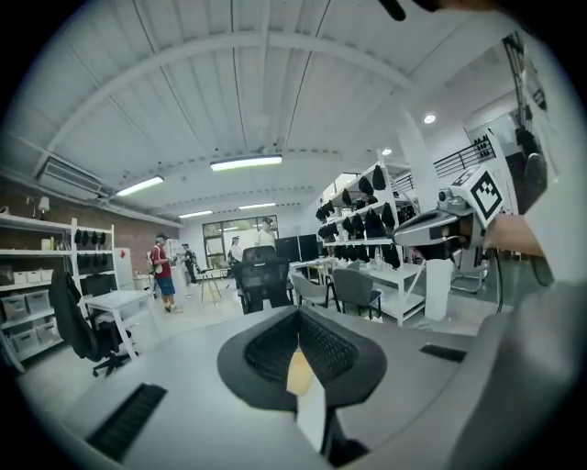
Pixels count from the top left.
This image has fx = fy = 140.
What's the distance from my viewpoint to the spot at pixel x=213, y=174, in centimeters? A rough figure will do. 282 cm
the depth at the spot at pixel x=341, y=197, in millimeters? 2370 mm
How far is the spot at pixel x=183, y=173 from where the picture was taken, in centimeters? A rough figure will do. 218 cm
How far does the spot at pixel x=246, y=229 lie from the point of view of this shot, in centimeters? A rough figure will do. 475 cm
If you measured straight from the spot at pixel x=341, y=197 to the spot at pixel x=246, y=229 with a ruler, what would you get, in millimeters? 3535 mm
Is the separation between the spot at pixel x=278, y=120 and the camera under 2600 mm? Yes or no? yes
